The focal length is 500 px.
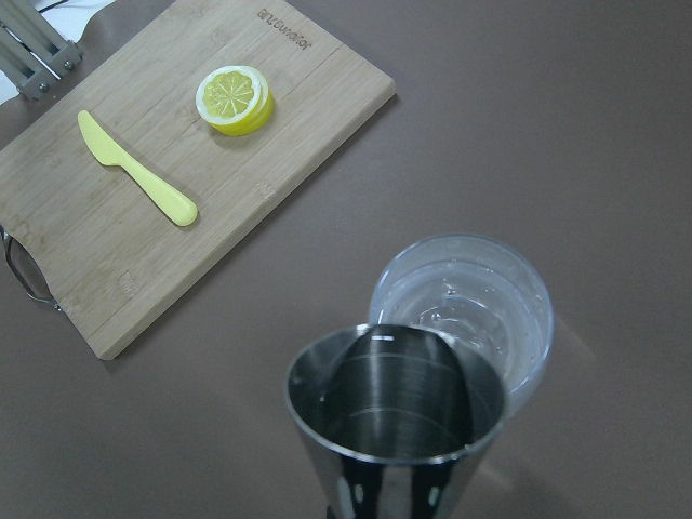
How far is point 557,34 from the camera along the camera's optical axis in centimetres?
43.1

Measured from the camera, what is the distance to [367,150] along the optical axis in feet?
1.40

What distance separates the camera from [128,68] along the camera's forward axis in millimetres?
478

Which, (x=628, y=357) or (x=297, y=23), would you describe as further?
(x=297, y=23)

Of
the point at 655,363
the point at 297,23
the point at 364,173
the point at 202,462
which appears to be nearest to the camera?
the point at 655,363

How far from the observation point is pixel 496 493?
329 millimetres

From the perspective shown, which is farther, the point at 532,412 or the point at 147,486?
the point at 147,486

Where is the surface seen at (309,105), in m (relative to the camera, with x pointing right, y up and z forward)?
(-0.032, 0.134, 0.430)

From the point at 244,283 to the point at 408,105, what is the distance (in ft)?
0.67

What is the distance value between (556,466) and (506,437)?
35 mm

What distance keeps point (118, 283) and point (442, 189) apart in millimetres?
272

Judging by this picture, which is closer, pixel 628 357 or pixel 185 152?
pixel 628 357

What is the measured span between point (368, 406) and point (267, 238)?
25.8 centimetres

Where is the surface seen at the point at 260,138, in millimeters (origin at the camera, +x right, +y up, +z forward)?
(-74, 105, 427)

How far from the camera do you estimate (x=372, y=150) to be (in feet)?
1.39

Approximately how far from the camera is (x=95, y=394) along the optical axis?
1.304 feet

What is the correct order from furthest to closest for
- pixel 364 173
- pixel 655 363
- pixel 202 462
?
pixel 364 173
pixel 202 462
pixel 655 363

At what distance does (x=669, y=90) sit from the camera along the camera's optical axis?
1.303 ft

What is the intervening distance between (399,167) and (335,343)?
268 mm

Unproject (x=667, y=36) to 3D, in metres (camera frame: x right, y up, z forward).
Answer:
(0.265, 0.187, 0.412)

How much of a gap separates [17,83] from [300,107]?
28.2 cm

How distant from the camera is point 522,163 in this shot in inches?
15.68

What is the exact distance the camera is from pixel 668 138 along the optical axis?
385 millimetres
